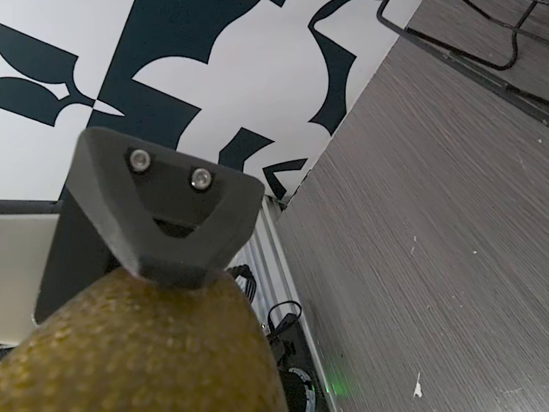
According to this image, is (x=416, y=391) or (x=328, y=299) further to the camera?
(x=328, y=299)

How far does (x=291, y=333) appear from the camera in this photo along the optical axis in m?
0.544

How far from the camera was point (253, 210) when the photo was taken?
0.141 m

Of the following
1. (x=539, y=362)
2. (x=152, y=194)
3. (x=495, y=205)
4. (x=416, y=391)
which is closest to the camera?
(x=152, y=194)

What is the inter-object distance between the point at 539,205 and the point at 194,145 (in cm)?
42.3

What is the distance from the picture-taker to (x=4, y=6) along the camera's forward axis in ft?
1.479

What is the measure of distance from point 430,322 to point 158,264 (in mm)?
350

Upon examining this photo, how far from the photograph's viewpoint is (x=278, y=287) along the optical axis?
0.595 meters

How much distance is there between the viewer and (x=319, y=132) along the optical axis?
63.0 centimetres

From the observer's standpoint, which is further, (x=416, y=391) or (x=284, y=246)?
(x=284, y=246)

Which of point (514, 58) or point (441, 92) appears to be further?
point (441, 92)

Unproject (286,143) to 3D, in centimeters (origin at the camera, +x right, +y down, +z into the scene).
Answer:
(1.8, -8.5, 63.0)

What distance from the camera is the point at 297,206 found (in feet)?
2.029

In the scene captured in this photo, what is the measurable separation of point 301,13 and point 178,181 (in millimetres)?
437

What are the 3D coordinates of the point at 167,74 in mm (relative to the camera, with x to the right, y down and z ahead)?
(-130, -151, 533)

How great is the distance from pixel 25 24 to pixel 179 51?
159 mm

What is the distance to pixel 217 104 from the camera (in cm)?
57.0

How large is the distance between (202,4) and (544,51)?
354 millimetres

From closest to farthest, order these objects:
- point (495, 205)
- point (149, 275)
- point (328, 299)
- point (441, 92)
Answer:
point (149, 275) < point (495, 205) < point (441, 92) < point (328, 299)

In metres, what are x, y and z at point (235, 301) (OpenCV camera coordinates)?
(-0.009, 0.021, 0.103)

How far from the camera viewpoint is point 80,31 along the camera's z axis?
481 millimetres

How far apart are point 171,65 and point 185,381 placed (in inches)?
19.70

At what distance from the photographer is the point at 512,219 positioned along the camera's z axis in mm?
346
